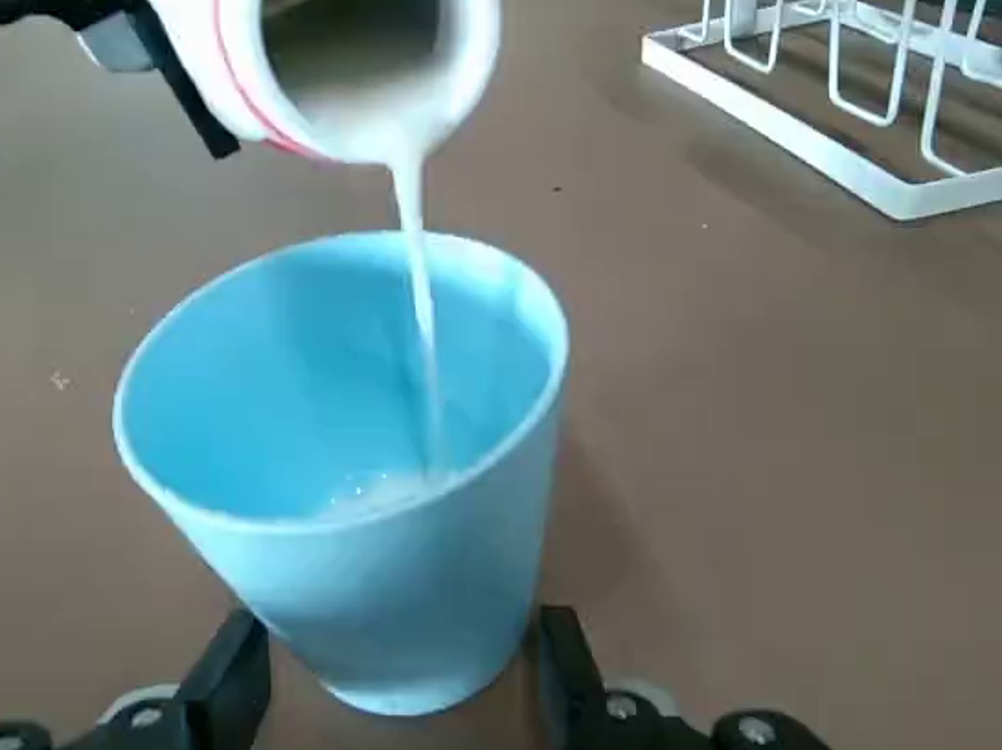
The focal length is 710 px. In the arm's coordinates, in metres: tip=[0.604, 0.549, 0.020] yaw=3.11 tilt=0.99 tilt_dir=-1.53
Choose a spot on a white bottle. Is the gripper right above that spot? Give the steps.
White bottle: at (390, 56)
Going straight down, the gripper lands at: (418, 660)
Offset right in the image: about 0.013 m (measured in the arm's xy plane; from this camera angle, the point appears left of the landing spot)
Offset up in the image: about 0.045 m
Image right, in the arm's axes = (cos(yaw), sin(yaw)) = (cos(3.11), sin(3.11)) = (-1.000, 0.032)
Image up, in the arm's axes = (-sin(yaw), cos(yaw)) = (-0.032, -1.000)
Move = offset right * image right + offset up * image up = 0.013 * (-1.000, 0.032) + 0.045 * (-0.032, -1.000) = (-0.014, -0.045) m
Target = tip + move = (0.604, 0.549) + (-0.014, -0.045) = (0.590, 0.504) m
Length of the move = sqrt((-0.014)^2 + (-0.045)^2) = 0.047 m
Lined up (within 0.02 m)? 0.047 >= 0.02, so no
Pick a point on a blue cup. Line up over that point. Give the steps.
Blue cup: at (271, 418)
Going straight down, the gripper lands at: (418, 660)
Offset right in the image: about -0.025 m
Offset up in the image: about 0.030 m
Image right, in the arm's axes = (cos(yaw), sin(yaw)) = (cos(3.11), sin(3.11)) = (-1.000, 0.032)
Image up, in the arm's axes = (-sin(yaw), cos(yaw)) = (-0.032, -1.000)
Move = offset right * image right + offset up * image up = -0.025 * (-1.000, 0.032) + 0.030 * (-0.032, -1.000) = (0.024, -0.031) m
Target = tip + move = (0.604, 0.549) + (0.024, -0.031) = (0.628, 0.518) m
Length of the move = sqrt(0.024^2 + (-0.031)^2) = 0.039 m
Lined up before the move (within 0.02 m)? 0.039 >= 0.02, so no
